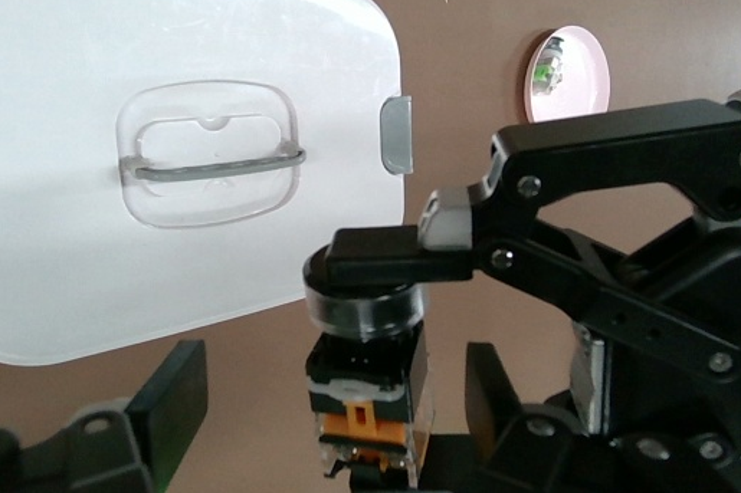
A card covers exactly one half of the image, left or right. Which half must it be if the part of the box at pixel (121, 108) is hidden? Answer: left
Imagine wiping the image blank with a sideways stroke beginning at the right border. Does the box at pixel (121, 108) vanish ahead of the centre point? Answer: no
